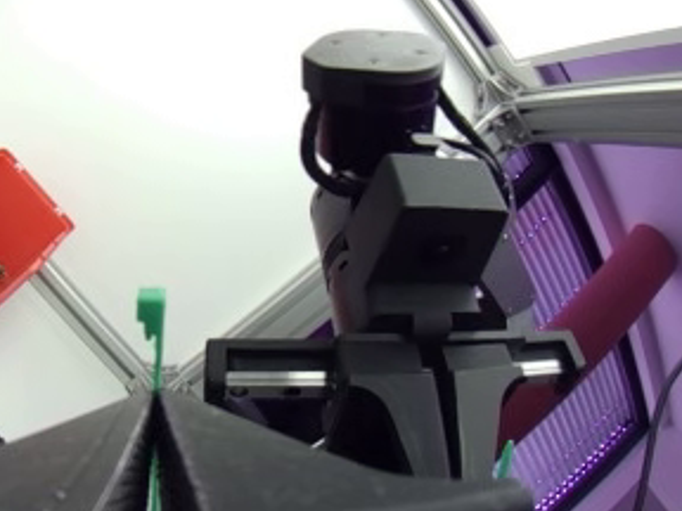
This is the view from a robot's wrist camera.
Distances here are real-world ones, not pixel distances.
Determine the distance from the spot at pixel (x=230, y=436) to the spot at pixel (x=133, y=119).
roughly 749 mm
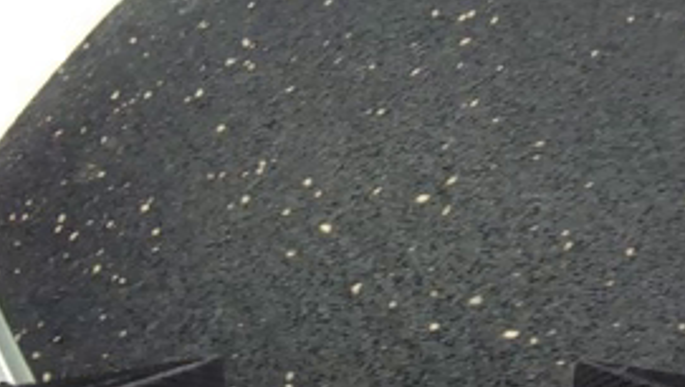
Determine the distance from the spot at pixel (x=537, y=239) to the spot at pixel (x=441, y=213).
roughly 56 mm
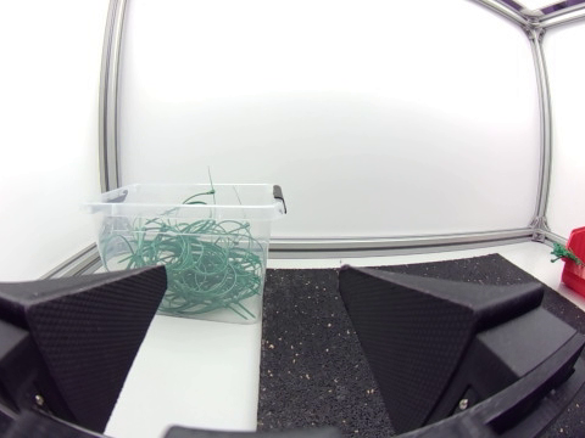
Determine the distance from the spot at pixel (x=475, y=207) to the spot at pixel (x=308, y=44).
roughly 639 mm
